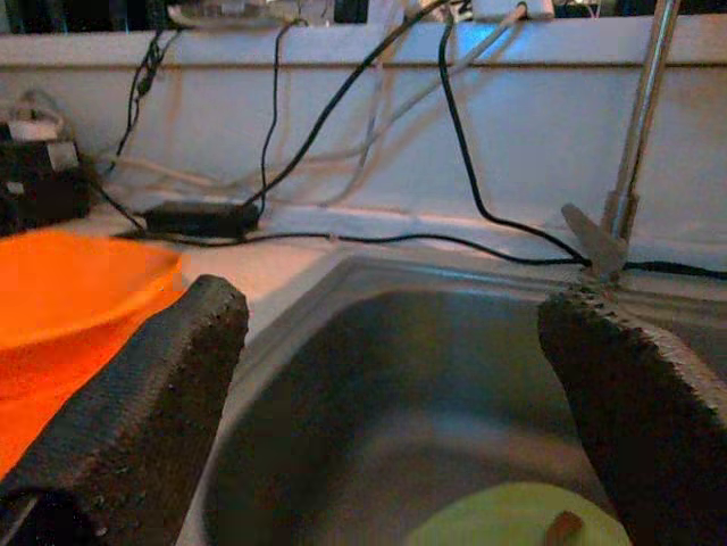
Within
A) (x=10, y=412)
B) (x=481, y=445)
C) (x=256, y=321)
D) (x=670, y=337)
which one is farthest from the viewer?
(x=481, y=445)

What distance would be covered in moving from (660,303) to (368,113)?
345 millimetres

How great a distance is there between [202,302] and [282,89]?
494mm

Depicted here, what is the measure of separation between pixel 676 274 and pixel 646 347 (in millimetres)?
481

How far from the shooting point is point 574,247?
0.474 meters

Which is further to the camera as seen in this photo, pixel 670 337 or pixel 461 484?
pixel 461 484

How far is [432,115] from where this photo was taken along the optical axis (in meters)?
0.481

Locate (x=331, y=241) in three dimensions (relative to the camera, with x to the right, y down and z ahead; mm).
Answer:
(-36, -31, 555)

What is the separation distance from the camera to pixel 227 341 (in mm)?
87

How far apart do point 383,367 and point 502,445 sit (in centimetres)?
15.0

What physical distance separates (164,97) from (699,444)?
655mm

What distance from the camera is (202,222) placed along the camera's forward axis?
0.564 metres

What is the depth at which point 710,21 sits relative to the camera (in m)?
0.375

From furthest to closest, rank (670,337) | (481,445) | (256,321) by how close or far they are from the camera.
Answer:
(481,445) > (256,321) > (670,337)

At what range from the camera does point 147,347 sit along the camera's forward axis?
0.069 metres

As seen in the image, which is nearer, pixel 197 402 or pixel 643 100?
pixel 197 402

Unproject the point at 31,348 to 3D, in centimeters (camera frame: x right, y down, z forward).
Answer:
(-16.5, 4.1, 22.7)

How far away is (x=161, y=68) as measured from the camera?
22.68 inches

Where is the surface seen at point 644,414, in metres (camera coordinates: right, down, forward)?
(0.044, 0.023, 0.070)

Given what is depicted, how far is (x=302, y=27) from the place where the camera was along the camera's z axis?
0.490m

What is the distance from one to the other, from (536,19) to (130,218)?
53.6 cm

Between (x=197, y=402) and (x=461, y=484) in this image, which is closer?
(x=197, y=402)

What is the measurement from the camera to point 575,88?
431 mm
